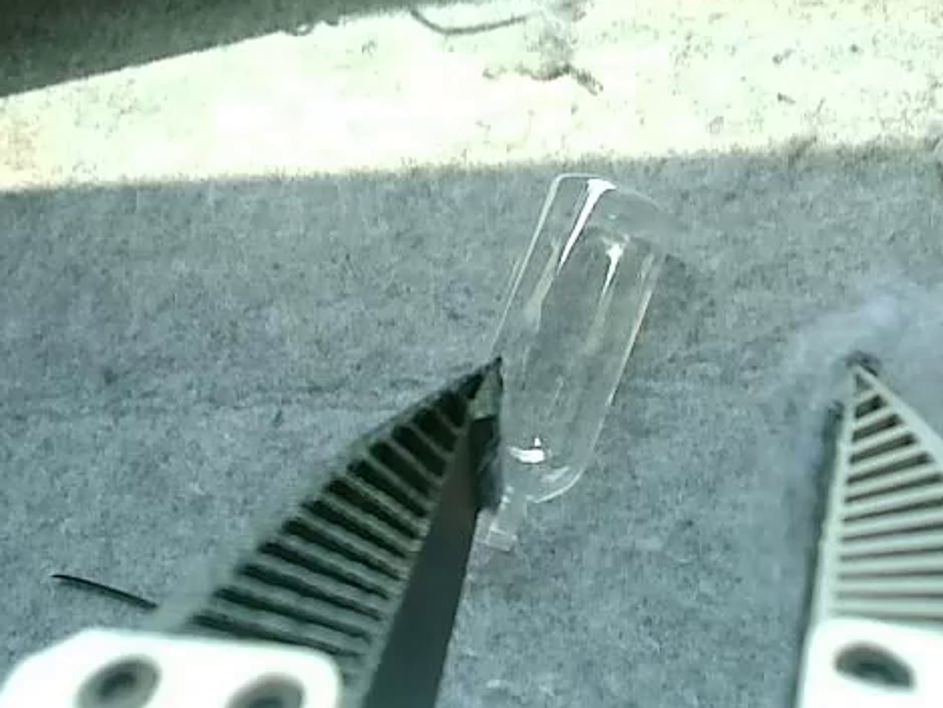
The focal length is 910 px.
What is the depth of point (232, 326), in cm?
32.6
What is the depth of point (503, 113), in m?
0.33
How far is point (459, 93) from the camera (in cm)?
34.0
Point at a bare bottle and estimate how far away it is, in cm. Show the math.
Location: (580, 312)
Edges: (496, 343), (616, 388)
Size in the image = √((616 − 496)² + (388 − 343)²) = 128 px
Physical size ≈ 4.3 cm
Distance from the camera = focal length × physical size / size in the image = 910 × 4.3 / 128 = 30.6 cm
